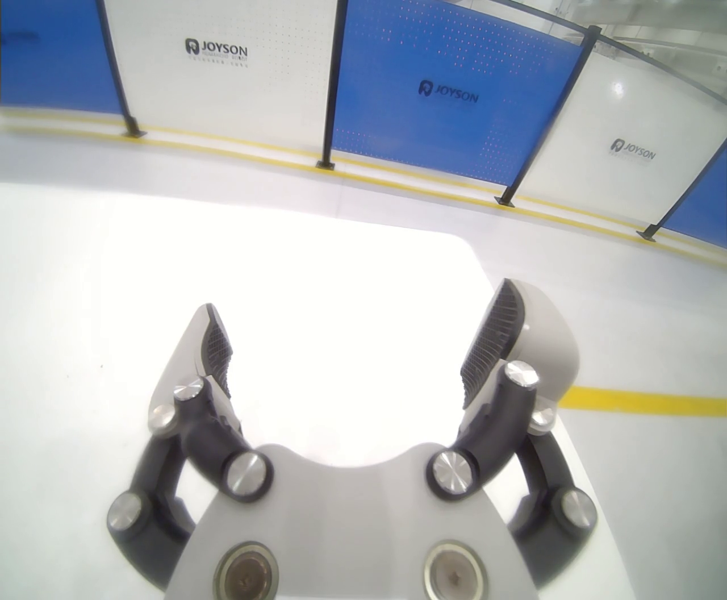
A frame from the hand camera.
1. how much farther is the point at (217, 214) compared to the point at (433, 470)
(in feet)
1.0 feet.
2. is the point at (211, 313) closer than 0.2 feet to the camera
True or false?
False.
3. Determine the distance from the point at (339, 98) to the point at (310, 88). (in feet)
0.7 feet.
